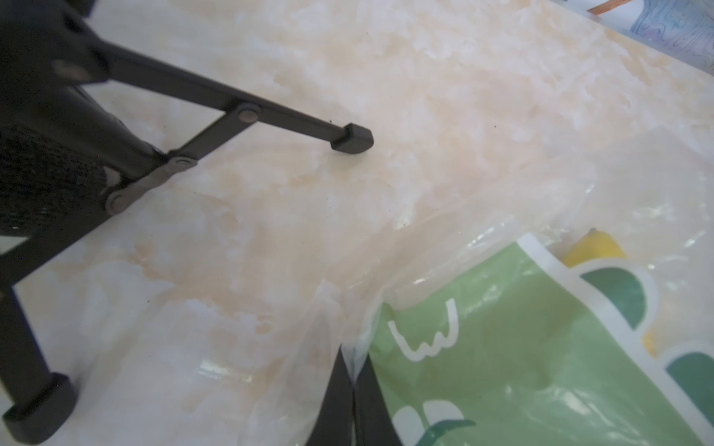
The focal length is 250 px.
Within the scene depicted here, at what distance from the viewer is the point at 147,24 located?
133mm

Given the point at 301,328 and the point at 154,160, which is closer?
the point at 154,160

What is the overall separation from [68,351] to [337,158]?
0.141m

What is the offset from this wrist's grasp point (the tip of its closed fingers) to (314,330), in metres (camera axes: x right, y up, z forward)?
(-0.019, 0.000, 0.024)

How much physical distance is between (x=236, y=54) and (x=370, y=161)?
0.303 ft

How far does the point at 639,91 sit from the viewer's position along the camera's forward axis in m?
0.179

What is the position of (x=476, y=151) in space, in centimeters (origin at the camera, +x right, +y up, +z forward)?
(7.4, 3.7, 15.0)

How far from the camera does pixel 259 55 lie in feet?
0.459

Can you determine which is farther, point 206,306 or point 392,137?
point 392,137

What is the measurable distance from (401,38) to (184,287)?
178 mm

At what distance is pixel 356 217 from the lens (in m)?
0.132

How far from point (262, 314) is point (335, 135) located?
0.281 feet

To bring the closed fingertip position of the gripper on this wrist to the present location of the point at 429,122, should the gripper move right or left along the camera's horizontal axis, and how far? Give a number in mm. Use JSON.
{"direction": "right", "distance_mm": 45}

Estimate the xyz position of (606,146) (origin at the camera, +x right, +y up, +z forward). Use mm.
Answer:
(168, 44, 166)

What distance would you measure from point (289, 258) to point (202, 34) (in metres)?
0.125

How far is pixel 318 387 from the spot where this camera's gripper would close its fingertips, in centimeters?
3.5

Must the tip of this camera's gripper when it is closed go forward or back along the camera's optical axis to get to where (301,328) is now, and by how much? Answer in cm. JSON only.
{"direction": "forward", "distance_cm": 2.4}

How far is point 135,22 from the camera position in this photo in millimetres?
132

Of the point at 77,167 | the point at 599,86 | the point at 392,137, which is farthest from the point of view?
the point at 599,86

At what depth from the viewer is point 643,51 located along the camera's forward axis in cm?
18.7

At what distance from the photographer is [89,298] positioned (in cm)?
10.8

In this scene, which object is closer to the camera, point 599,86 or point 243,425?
point 243,425

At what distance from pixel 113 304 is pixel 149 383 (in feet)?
0.116

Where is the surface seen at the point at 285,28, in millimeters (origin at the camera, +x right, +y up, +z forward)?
(-40, 102, 145)

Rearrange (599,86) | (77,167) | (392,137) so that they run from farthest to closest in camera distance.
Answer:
(599,86), (392,137), (77,167)

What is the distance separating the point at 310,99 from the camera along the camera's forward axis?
0.459 feet

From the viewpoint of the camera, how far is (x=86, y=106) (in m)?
0.071
